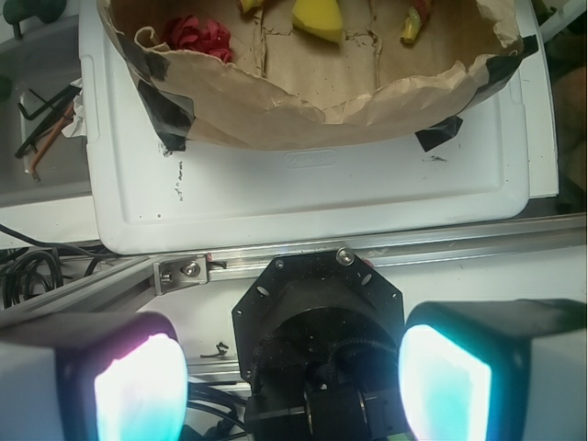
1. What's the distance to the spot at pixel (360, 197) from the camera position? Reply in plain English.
In this image, the depth of the spot at pixel (360, 197) is roughly 28.5 cm.
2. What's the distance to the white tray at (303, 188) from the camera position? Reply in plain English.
In this image, the depth of the white tray at (303, 188) is roughly 29.0 cm.
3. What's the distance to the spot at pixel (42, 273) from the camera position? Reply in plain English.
In this image, the depth of the spot at pixel (42, 273) is roughly 32.8 cm.
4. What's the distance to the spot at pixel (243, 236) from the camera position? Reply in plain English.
In this image, the depth of the spot at pixel (243, 236) is roughly 30.1 cm.
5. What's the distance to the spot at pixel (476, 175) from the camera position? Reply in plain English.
In this image, the depth of the spot at pixel (476, 175) is roughly 28.0 cm.
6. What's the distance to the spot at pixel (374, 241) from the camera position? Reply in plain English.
In this image, the depth of the spot at pixel (374, 241) is roughly 28.6 cm.
